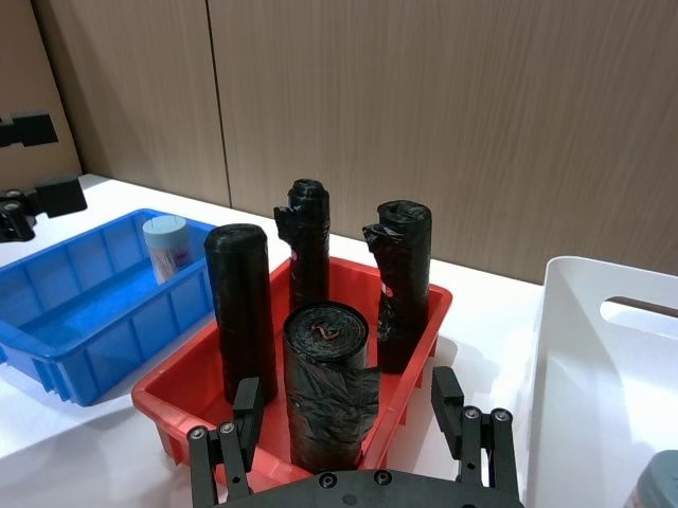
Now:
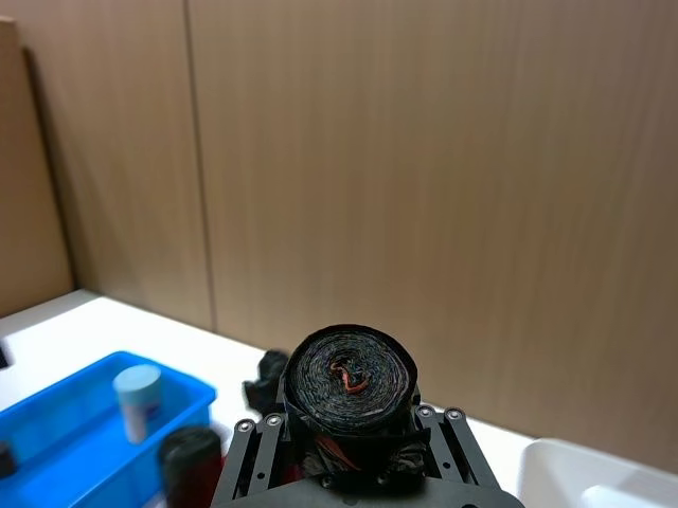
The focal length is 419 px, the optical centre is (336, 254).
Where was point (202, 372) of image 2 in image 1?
hidden
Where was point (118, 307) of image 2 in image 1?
[131, 187]
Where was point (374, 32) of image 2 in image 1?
out of view
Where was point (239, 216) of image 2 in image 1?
[255, 77]
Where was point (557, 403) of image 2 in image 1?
[573, 252]
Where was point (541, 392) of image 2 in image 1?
[559, 241]
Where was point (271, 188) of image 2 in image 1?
[289, 42]
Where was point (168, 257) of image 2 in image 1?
[180, 130]
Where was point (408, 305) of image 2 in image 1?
[430, 161]
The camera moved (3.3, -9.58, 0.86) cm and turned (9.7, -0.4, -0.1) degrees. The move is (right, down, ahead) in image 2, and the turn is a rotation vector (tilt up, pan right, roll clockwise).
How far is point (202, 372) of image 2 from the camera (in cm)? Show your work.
In image 1: hidden, so can't triangulate
Depth by eye: about 63.5 cm
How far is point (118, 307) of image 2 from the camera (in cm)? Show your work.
In image 1: (131, 187)
Lens distortion: small
Without the rotation = (131, 187) rotated by (-9.7, 0.4, 0.1) degrees = (137, 258)
Parallax in y = 258 - 307 = -49 px
Pixels from centre = 258 - 254 = 4 px
Depth = (focal length * move down - pixels from centre * move ahead) / parallax = (419 * (-9.58) - 4 * 0.86) / (-49) = (-4014.02 - 3.44) / (-49) = -4017.46 / (-49) = 82.0 cm
